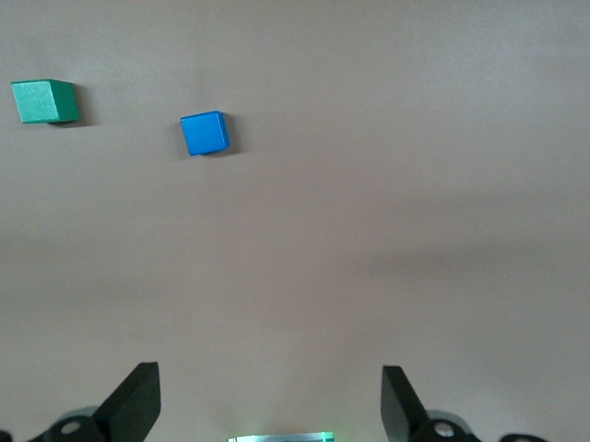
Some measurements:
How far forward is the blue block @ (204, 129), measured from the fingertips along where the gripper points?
34.4 centimetres
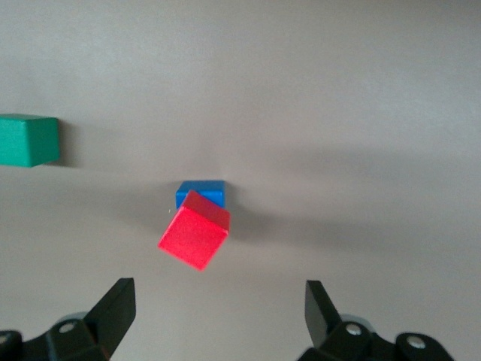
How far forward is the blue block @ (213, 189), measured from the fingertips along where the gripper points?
15.3 centimetres
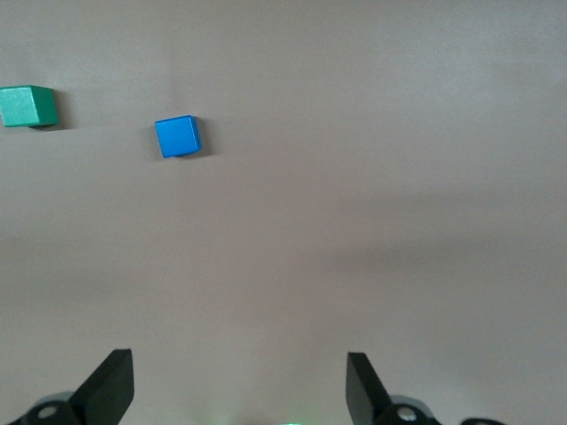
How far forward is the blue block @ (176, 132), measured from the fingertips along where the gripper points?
34.8 centimetres
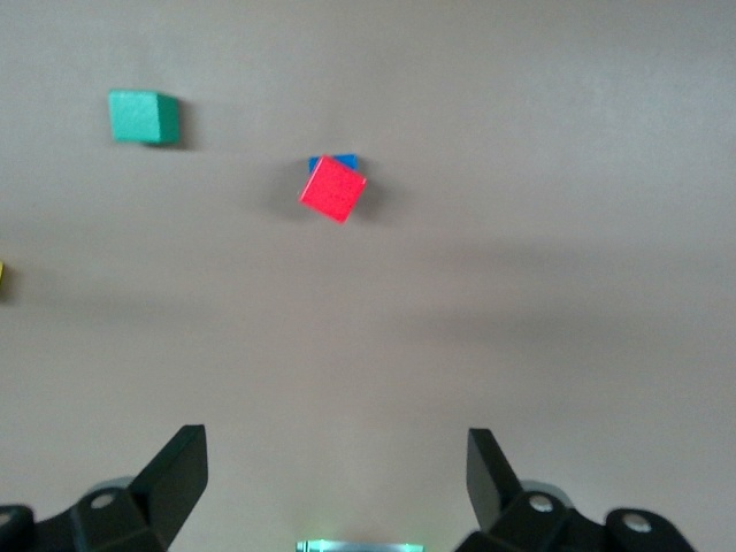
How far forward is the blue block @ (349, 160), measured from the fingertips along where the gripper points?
32.1 centimetres
